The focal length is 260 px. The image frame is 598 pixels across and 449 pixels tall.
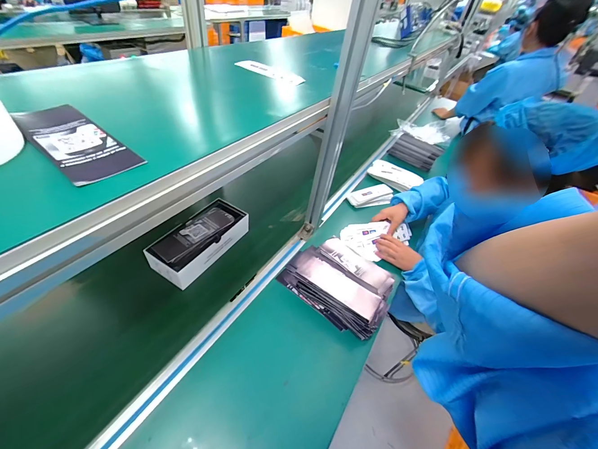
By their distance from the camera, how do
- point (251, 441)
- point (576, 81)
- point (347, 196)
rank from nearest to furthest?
1. point (251, 441)
2. point (347, 196)
3. point (576, 81)

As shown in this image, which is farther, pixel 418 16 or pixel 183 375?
pixel 418 16

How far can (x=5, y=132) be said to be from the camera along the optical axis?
296 mm

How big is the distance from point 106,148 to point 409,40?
4.494ft

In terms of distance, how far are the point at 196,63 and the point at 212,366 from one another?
2.571ft

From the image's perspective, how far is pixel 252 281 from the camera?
701 mm

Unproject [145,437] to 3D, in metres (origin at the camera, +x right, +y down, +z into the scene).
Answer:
(-0.266, 0.367, 0.447)

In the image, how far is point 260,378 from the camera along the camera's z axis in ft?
1.84

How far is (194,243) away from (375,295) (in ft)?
1.55

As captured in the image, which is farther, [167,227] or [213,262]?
[167,227]

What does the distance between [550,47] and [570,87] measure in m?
1.09

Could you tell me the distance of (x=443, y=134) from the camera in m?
1.54

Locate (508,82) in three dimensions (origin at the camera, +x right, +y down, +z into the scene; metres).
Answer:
(0.996, -0.674, 1.228)

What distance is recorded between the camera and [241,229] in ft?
2.52

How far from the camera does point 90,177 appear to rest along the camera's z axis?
0.975 ft

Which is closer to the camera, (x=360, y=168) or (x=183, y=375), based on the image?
(x=183, y=375)

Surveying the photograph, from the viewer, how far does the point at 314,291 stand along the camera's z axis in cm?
63.3

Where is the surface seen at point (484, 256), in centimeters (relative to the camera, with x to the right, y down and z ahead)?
(12.9, 2.2, 18.0)

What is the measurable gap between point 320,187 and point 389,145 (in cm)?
74.6

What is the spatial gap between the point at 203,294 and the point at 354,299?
387mm

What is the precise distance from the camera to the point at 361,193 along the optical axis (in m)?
1.02

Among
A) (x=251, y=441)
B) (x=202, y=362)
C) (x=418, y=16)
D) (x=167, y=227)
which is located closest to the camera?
(x=251, y=441)

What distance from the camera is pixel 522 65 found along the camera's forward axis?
1.22 meters
